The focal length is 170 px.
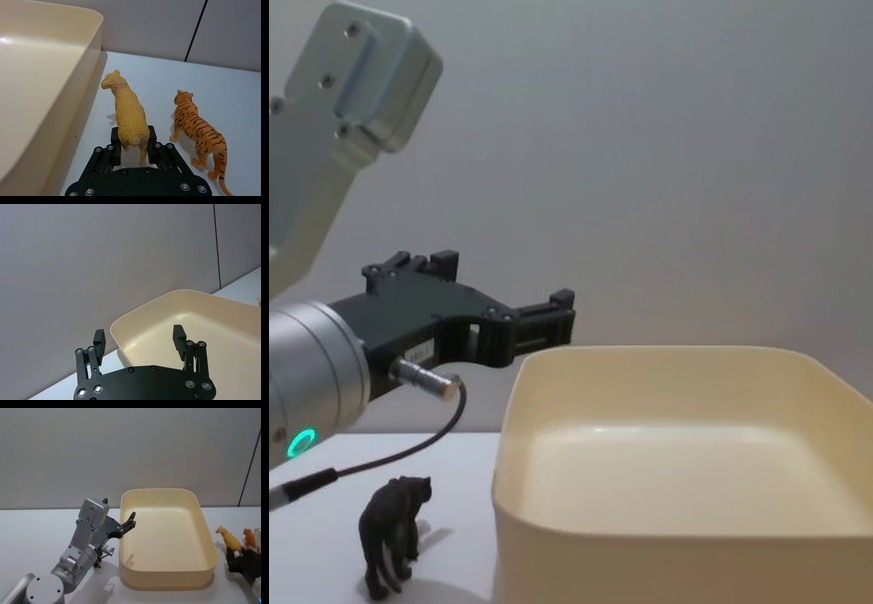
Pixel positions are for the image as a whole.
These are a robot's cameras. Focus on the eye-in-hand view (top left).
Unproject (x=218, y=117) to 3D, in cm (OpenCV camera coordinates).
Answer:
(13.5, 3.0, 26.2)

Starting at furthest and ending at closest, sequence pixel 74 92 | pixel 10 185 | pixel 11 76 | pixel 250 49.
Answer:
1. pixel 250 49
2. pixel 11 76
3. pixel 74 92
4. pixel 10 185

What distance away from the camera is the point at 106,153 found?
14.3cm

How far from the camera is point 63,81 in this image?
11.09 inches

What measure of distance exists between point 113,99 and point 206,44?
22.4 centimetres

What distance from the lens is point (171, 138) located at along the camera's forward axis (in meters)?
0.215

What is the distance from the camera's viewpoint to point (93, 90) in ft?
0.891

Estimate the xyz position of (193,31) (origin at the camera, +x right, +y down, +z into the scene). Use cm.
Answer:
(12.1, -12.8, 32.6)

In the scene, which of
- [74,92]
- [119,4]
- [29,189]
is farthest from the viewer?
[119,4]

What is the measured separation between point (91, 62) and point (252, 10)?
0.943 ft

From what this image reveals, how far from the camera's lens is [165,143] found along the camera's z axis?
0.217 metres

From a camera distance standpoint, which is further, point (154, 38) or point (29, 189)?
point (154, 38)

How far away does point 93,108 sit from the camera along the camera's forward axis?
9.65 inches

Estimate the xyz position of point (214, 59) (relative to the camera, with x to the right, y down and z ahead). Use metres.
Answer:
(0.181, -0.082, 0.365)

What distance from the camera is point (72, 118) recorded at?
0.704 ft

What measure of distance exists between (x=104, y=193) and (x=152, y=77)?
245 mm

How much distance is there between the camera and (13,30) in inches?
13.38

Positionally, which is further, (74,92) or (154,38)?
(154,38)

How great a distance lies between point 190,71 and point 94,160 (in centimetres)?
27.9

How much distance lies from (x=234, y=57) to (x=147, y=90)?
212 millimetres

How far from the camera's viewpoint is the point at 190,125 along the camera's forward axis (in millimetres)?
180

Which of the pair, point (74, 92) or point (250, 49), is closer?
point (74, 92)

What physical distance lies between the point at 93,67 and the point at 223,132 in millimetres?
219
